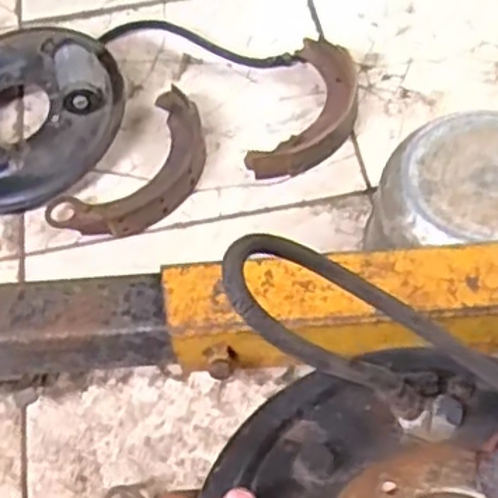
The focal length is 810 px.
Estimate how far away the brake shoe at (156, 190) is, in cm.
95.8
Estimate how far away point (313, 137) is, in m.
0.973
